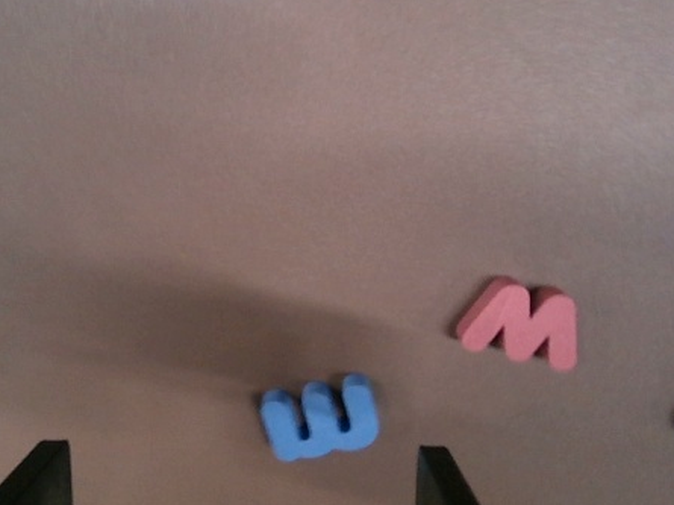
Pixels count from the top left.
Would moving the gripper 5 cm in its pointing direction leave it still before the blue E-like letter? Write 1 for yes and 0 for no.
0

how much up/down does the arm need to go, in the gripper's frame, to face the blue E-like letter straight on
0.4 cm up relative to the gripper axis.

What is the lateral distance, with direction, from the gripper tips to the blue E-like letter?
2.3 cm to the right to line up with the blue E-like letter.

